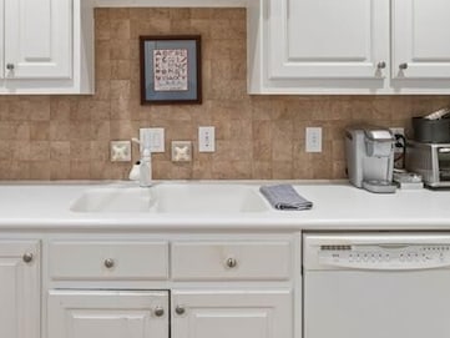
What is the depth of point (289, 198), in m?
1.93
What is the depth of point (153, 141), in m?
2.34
